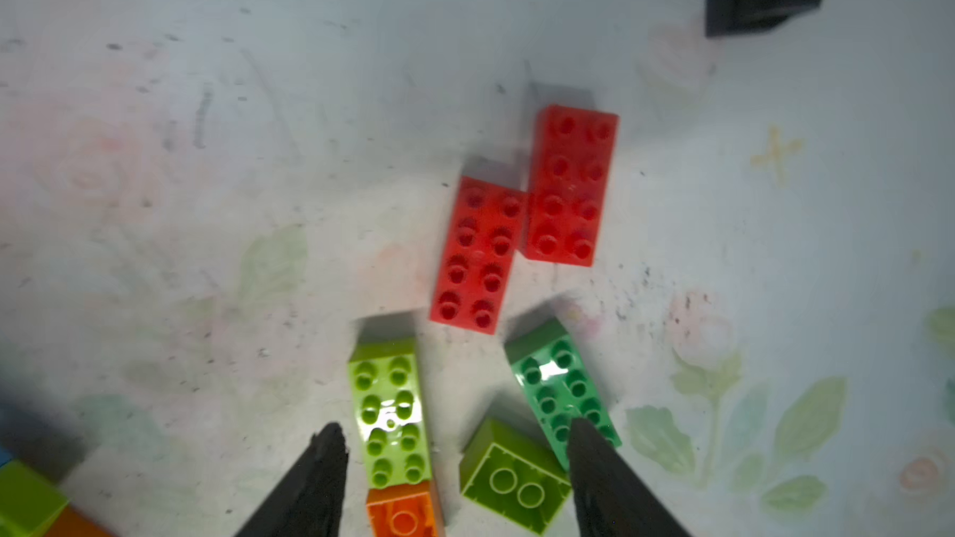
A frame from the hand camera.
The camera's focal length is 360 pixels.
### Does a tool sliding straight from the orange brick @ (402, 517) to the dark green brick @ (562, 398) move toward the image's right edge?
Yes.

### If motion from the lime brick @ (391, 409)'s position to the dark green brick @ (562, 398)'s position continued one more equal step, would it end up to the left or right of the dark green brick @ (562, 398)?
Right.

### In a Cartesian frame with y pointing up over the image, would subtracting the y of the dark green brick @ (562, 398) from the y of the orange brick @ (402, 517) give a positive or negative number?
Negative.

